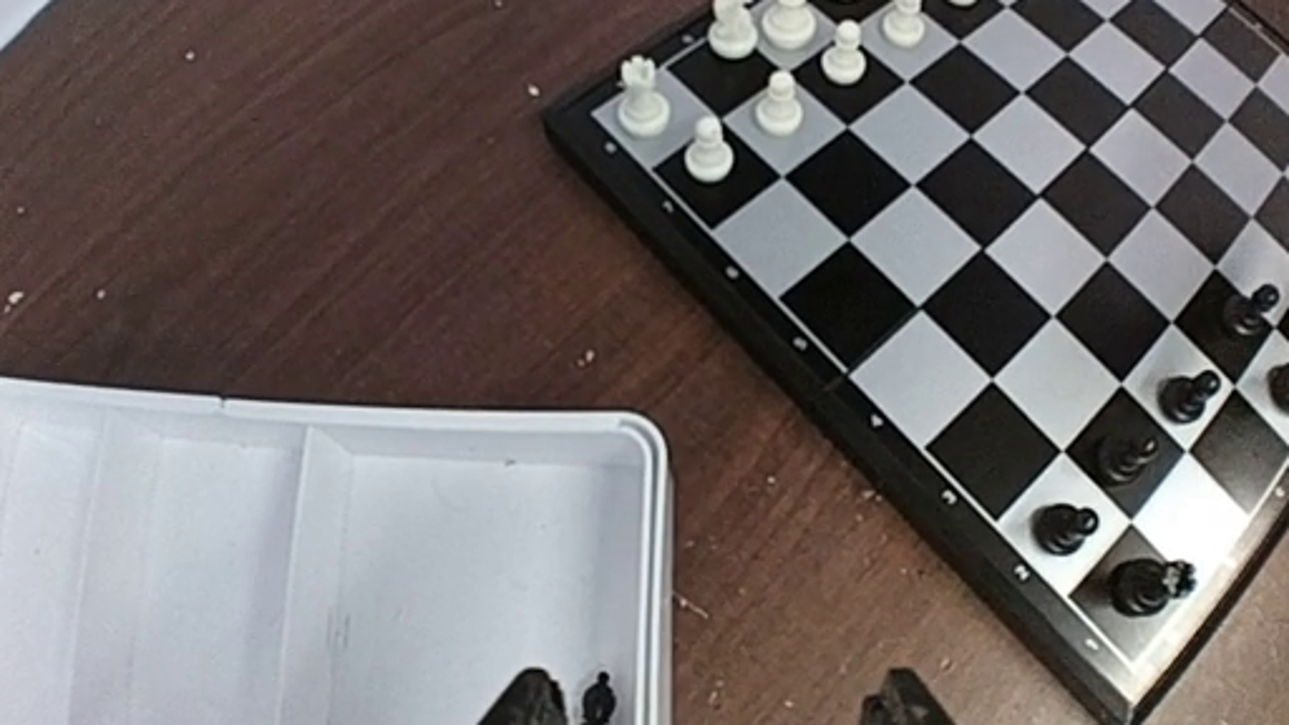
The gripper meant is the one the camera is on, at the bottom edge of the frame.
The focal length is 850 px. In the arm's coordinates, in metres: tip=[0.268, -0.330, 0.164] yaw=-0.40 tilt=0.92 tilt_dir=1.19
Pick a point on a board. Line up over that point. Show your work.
Board: pixel (1000, 235)
Spot straight below the gripper: (725, 698)
Error right in the image: about 0.092 m
Error up in the image: about 0.143 m
Image right, in the arm's axes = (cos(yaw), sin(yaw)) = (cos(-0.40), sin(-0.40)) = (0.921, -0.389)
Image up, in the arm's axes = (-sin(yaw), cos(yaw)) = (0.389, 0.921)
Move = error right * image right + error up * image up = 0.092 * (0.921, -0.389) + 0.143 * (0.389, 0.921) = (0.140, 0.096) m
Target = tip + move = (0.268, -0.330) + (0.140, 0.096) = (0.408, -0.234) m
Distance to move = sqrt(0.140^2 + 0.096^2) = 0.170 m
Lined up before moving (within 0.02 m)? 0.170 >= 0.02, so no
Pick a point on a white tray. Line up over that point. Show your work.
White tray: pixel (207, 623)
Spot straight below the gripper: (725, 698)
Error right in the image: about -0.170 m
Error up in the image: about 0.007 m
Image right, in the arm's axes = (cos(yaw), sin(yaw)) = (cos(-0.40), sin(-0.40)) = (0.921, -0.389)
Image up, in the arm's axes = (-sin(yaw), cos(yaw)) = (0.389, 0.921)
Move = error right * image right + error up * image up = -0.170 * (0.921, -0.389) + 0.007 * (0.389, 0.921) = (-0.154, 0.073) m
Target = tip + move = (0.268, -0.330) + (-0.154, 0.073) = (0.114, -0.257) m
Distance to move = sqrt((-0.154)^2 + 0.073^2) = 0.170 m
Lined up before moving (within 0.02 m)? 0.170 >= 0.02, so no
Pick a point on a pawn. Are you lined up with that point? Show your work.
Pawn: pixel (844, 64)
Spot straight below the gripper: (725, 698)
Error right in the image: about 0.043 m
Error up in the image: about 0.209 m
Image right, in the arm's axes = (cos(yaw), sin(yaw)) = (cos(-0.40), sin(-0.40)) = (0.921, -0.389)
Image up, in the arm's axes = (-sin(yaw), cos(yaw)) = (0.389, 0.921)
Move = error right * image right + error up * image up = 0.043 * (0.921, -0.389) + 0.209 * (0.389, 0.921) = (0.121, 0.176) m
Target = tip + move = (0.268, -0.330) + (0.121, 0.176) = (0.389, -0.154) m
Distance to move = sqrt(0.121^2 + 0.176^2) = 0.214 m
Lined up (within 0.02 m)? 0.214 >= 0.02, so no
